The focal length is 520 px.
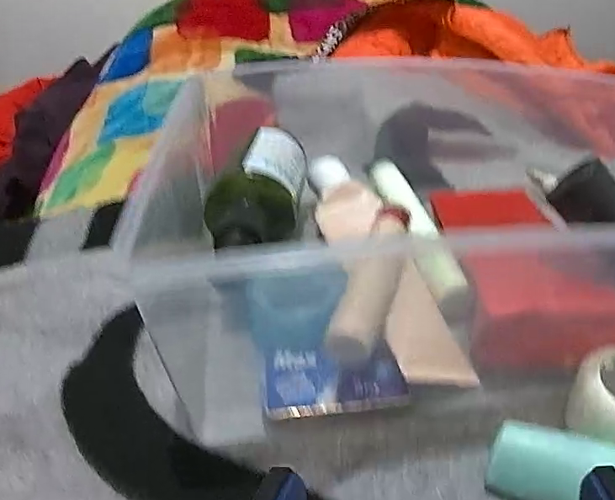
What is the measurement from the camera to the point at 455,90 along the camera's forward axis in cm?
25.2

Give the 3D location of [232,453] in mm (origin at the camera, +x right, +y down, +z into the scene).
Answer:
(-26, 62, 154)

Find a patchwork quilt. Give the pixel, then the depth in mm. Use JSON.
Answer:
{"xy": [243, 12], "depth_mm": 789}

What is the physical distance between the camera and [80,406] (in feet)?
0.56

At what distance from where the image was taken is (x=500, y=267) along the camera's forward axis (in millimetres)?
122

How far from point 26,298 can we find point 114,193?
0.977 feet

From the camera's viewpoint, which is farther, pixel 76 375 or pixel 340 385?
pixel 76 375

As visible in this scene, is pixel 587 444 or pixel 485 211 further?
pixel 485 211

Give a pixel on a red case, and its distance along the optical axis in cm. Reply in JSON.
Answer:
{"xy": [529, 289], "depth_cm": 12.9}

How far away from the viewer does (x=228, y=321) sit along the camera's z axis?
0.420 feet

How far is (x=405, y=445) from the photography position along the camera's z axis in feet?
0.50

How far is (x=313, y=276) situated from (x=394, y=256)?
1.9 centimetres

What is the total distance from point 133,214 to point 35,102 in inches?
36.13

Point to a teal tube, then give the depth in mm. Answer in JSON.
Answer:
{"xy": [554, 470], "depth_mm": 123}

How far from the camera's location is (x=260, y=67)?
0.24 metres

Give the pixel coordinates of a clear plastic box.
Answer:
(487, 239)

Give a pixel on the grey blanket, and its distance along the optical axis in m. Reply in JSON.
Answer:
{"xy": [24, 475], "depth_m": 0.149}

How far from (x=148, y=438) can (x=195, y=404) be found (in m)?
0.03

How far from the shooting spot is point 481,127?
0.866 ft

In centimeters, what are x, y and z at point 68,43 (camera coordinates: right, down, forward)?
(-86.0, -72.8, 156.0)

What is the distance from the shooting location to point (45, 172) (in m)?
0.76

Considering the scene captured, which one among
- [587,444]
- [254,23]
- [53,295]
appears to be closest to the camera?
[587,444]

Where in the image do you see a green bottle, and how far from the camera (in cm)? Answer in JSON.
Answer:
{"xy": [260, 197], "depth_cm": 21.6}
